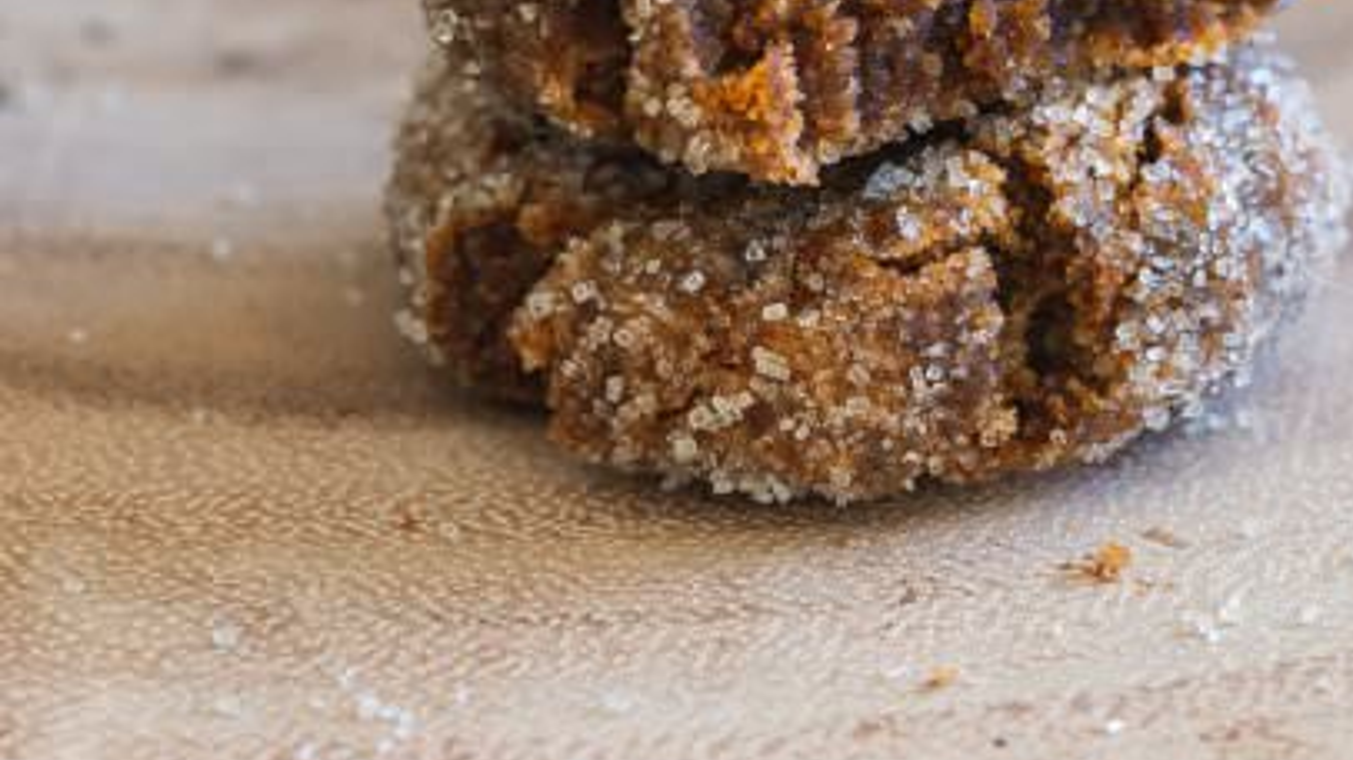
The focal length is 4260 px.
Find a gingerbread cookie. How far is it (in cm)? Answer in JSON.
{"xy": [878, 281], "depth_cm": 22.8}
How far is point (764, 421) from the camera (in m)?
0.230
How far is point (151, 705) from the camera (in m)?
0.219
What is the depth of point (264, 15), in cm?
29.6
